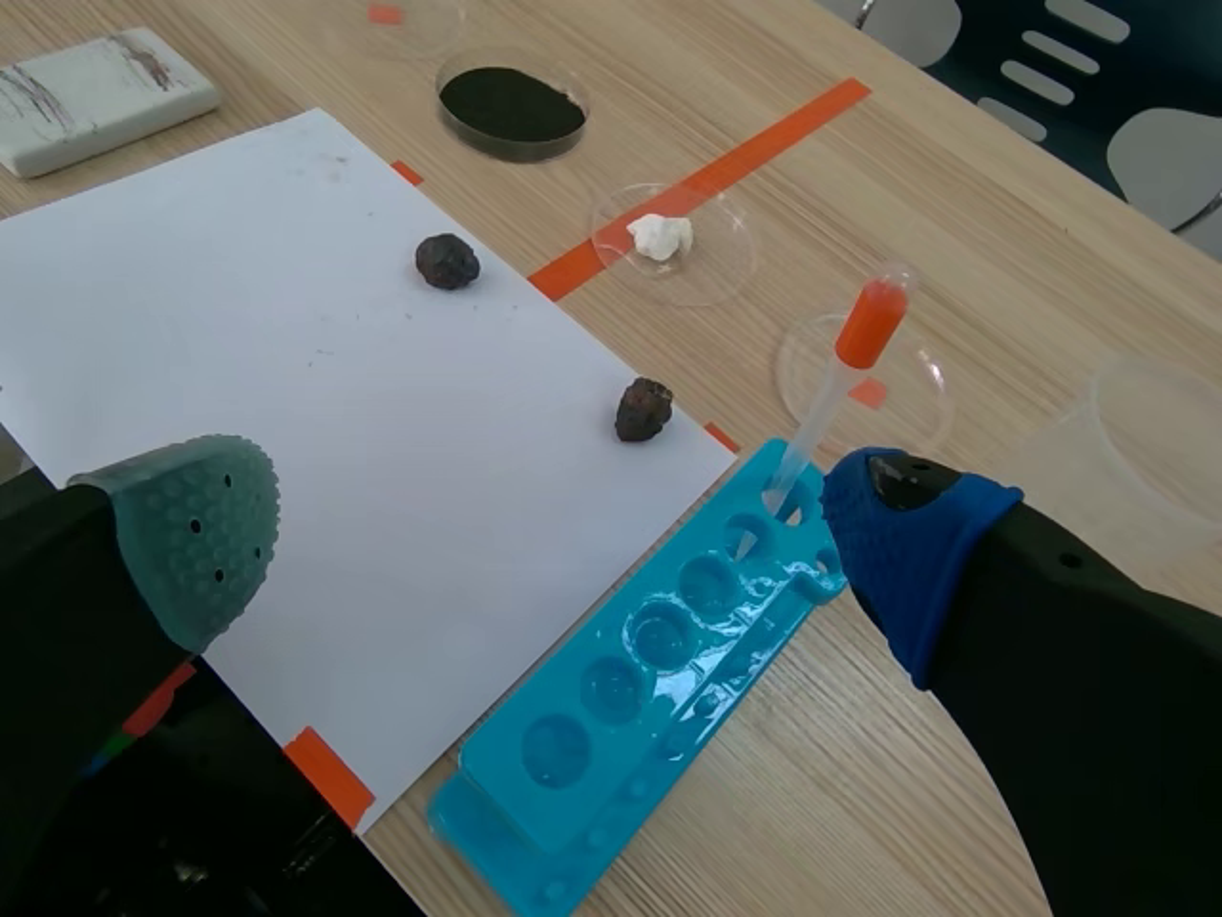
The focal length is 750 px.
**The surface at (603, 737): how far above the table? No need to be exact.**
About 5 cm

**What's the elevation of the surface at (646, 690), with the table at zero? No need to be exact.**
About 6 cm

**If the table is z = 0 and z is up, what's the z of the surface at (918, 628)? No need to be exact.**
About 19 cm

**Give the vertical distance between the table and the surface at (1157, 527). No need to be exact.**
About 2 cm

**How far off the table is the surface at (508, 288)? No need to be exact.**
About 0 cm

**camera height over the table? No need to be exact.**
About 28 cm

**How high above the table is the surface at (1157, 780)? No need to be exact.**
About 22 cm

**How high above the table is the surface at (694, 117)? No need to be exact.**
About 0 cm

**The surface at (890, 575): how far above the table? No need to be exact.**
About 19 cm

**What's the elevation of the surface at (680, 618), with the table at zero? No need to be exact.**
About 6 cm

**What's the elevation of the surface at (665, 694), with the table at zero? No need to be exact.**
About 5 cm

